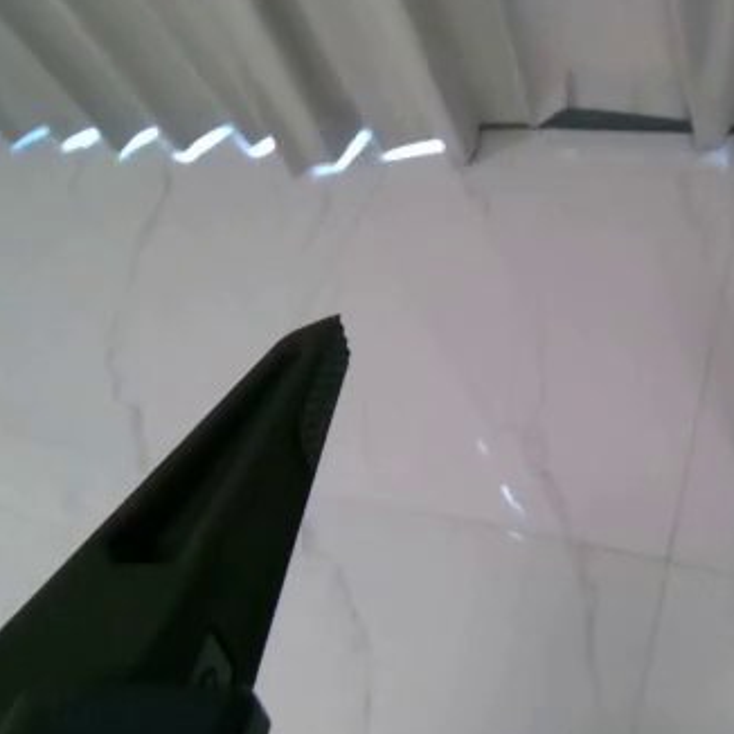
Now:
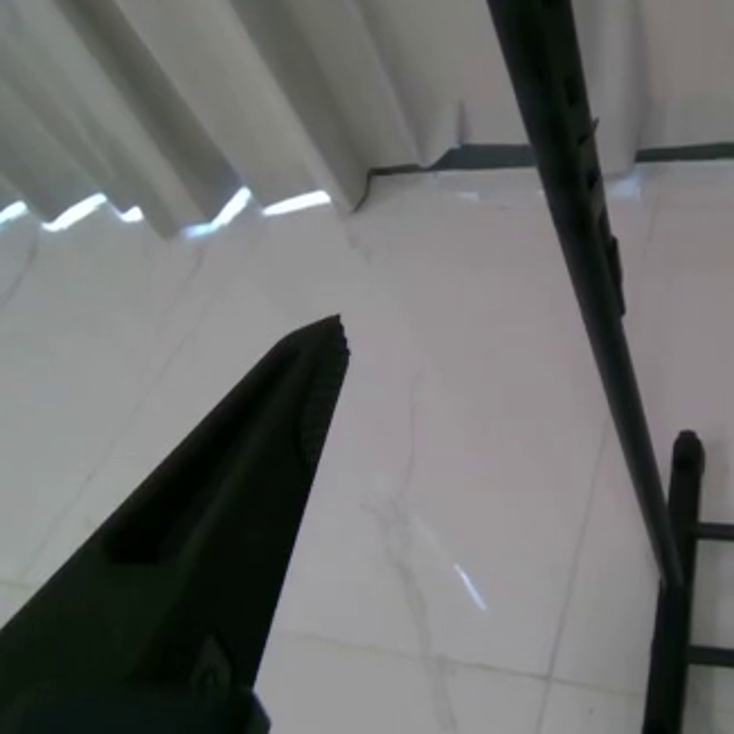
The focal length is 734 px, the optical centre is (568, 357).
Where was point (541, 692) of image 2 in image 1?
[662, 570]
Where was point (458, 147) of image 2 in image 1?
[565, 110]
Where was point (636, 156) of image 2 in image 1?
[729, 130]
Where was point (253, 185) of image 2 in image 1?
[375, 131]
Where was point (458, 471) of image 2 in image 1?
[583, 398]
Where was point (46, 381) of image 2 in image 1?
[204, 302]
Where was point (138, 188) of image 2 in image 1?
[279, 131]
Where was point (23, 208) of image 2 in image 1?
[155, 135]
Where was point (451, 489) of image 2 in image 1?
[578, 412]
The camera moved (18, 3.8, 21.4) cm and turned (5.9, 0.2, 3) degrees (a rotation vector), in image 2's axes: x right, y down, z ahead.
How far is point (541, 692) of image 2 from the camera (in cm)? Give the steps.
Match in image 1: (662, 570)
Lens distortion: small
With the camera's turn undone = (662, 570) rotated by (-5.9, -0.2, -3) degrees = (676, 649)
Disparity in x = 676 - 541 = 135 px
Pixels from centre = 676 - 568 = 108 px
Depth = (focal length * move right - pixels from centre * move ahead) / disparity = (734 * 18 - 108 * 21.4) / 135 = (13212 - 2311.2) / 135 = 10900.8 / 135 = 80.7 cm
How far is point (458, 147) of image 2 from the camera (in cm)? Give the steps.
Match in image 1: (565, 110)
Lens distortion: small
With the camera's turn undone = (565, 110) rotated by (-5.9, -0.2, -3) degrees = (552, 192)
Disparity in x = 552 - 458 = 94 px
Pixels from centre = 552 - 568 = -16 px
Depth = (focal length * move right - pixels from centre * move ahead) / disparity = (734 * 18 - (-16) * 21.4) / 94 = (13212 - (-342.4)) / 94 = 13554.4 / 94 = 144.2 cm
